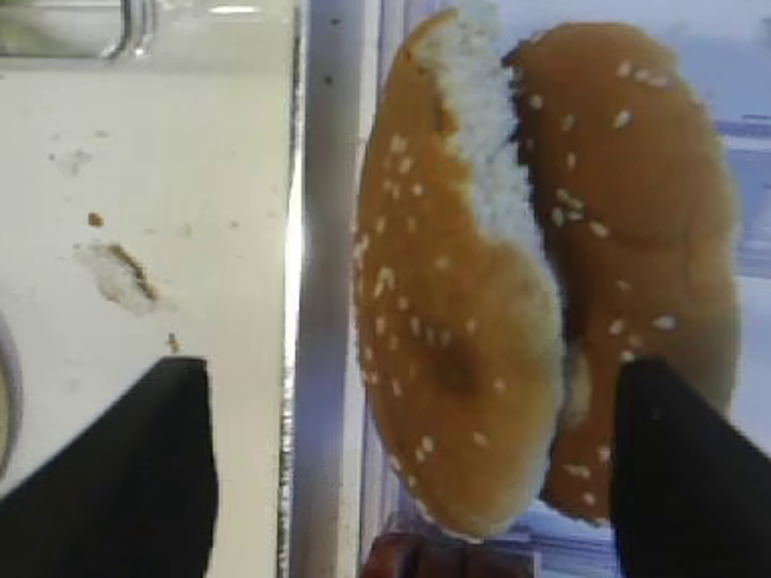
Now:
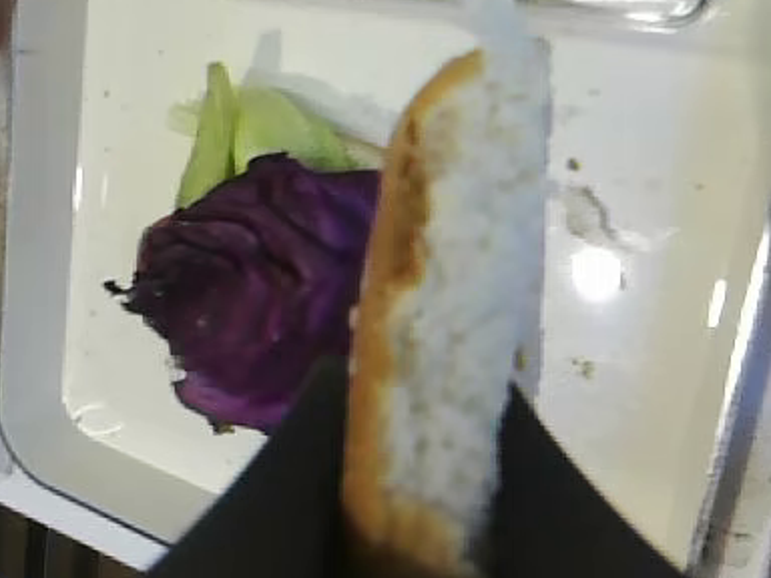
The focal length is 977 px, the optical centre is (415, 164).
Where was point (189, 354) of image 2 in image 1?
out of view
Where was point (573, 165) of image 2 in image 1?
[94, 221]
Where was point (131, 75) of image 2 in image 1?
out of view
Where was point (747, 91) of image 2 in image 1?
[264, 110]
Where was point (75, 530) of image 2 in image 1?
out of view
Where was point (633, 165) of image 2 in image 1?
[161, 209]
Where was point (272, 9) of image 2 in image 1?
out of view
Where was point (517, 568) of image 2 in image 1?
on the gripper
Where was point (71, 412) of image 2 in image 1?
out of view
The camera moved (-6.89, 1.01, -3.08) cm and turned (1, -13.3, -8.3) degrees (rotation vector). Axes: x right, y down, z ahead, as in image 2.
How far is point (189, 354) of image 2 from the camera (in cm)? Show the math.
In image 1: out of view, so can't triangulate
Estimated depth ≈ 29.9 cm
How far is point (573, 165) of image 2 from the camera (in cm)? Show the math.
In image 1: (94, 221)
Lens distortion: small
With the camera's turn undone = (94, 221) rotated by (-1, 13.3, 8.3) degrees = (325, 206)
Parallax in x = 325 - 573 = -248 px
Pixels from centre = 325 - 415 = -90 px
Depth = (focal length · move right - pixels from centre · move ahead) / parallax = (977 · (-6.89) - (-90) · (-3.08)) / (-248) = (-6731.53 - 277.2) / (-248) = -7008.73 / (-248) = 28.3 cm
